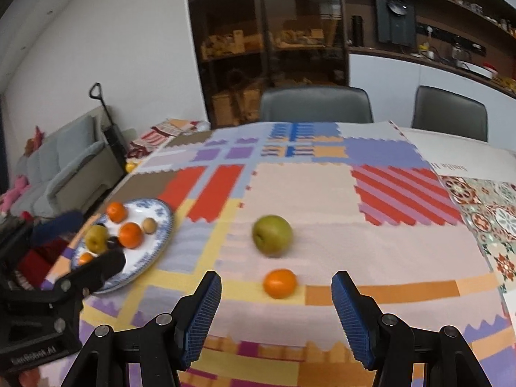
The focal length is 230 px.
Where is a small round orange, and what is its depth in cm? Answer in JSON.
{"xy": [280, 283], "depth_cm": 22.0}
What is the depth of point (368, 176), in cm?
39.8
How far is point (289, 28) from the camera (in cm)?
105.0
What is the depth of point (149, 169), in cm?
52.4
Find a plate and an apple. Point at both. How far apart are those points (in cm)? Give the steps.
Plate: at (139, 259), depth ≈ 27.9 cm
Apple: at (271, 230), depth ≈ 25.5 cm
Gap in the image plane ≈ 19.7 cm
Depth gap = 27.9 − 25.5 = 2.4 cm
Straight-line distance = √(gap in the image plane² + depth gap²) = √(19.7² + 2.4²) = 19.8 cm
